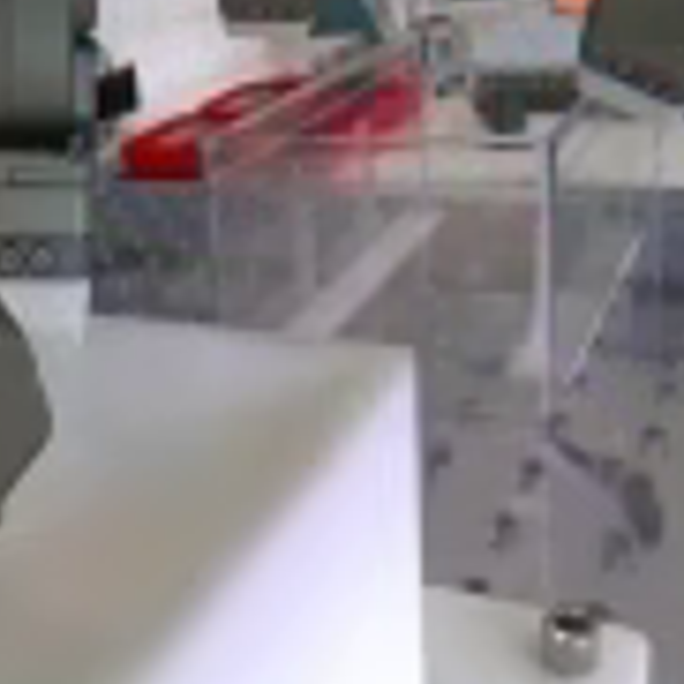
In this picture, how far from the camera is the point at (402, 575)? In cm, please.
16.7
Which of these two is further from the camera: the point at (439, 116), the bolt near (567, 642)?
point at (439, 116)
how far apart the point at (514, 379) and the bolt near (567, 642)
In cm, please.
9.6
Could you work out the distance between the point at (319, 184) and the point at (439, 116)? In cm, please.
15.6
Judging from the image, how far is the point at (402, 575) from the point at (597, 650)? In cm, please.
4.9
